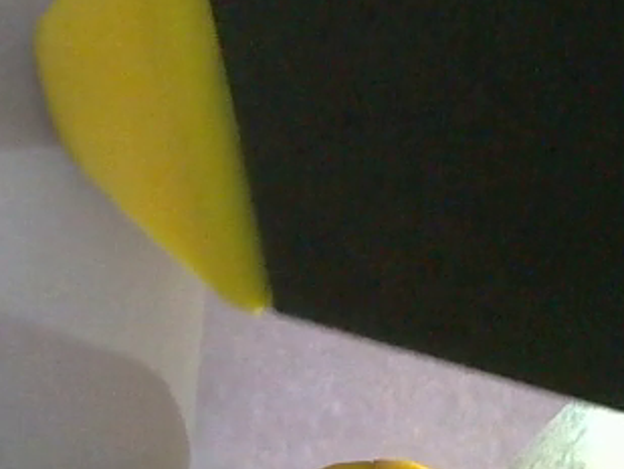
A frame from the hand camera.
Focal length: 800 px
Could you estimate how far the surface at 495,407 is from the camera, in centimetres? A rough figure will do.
15 centimetres
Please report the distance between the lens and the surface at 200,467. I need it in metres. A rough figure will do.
0.11 metres
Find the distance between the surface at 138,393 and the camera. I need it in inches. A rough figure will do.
4 inches
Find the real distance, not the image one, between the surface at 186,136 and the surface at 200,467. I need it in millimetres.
64 millimetres
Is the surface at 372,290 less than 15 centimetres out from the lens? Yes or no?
yes
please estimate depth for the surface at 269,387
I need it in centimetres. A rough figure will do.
12 centimetres
